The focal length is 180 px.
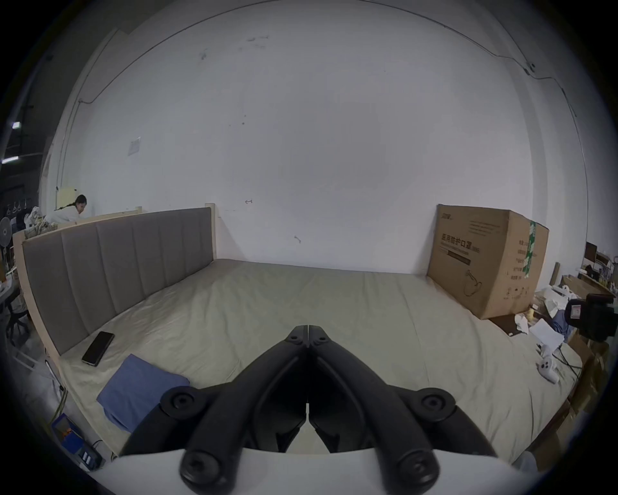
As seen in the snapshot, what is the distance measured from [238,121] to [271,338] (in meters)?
1.287

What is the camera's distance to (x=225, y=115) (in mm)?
979

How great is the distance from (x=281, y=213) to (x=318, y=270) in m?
0.415

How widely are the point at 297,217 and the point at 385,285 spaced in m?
0.655

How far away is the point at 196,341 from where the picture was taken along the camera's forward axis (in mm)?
422

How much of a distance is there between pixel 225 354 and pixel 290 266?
0.763 metres

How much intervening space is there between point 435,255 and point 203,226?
151.4 centimetres

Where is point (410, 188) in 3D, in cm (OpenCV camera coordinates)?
(64.6, -38.4, 101.9)

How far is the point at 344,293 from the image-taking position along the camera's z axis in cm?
81.7

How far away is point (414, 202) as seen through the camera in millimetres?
1039

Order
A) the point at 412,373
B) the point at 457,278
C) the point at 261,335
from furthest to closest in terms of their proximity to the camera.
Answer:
1. the point at 457,278
2. the point at 261,335
3. the point at 412,373

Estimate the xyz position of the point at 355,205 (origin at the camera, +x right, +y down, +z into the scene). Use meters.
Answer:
(0.280, -0.263, 1.078)

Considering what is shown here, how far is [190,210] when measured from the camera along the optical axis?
88.3 cm

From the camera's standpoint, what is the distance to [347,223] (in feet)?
3.633

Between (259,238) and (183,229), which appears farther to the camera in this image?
(259,238)

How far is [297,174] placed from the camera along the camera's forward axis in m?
1.059

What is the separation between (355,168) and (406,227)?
0.495 metres

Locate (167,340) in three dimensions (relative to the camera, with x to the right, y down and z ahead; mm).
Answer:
(-418, 271, 389)

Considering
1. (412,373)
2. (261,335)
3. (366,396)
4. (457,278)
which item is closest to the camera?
(366,396)

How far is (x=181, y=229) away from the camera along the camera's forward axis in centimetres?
79.9

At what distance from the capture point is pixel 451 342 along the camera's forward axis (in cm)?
43.9

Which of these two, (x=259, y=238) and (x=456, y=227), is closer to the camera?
(x=456, y=227)

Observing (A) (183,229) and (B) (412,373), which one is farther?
(A) (183,229)
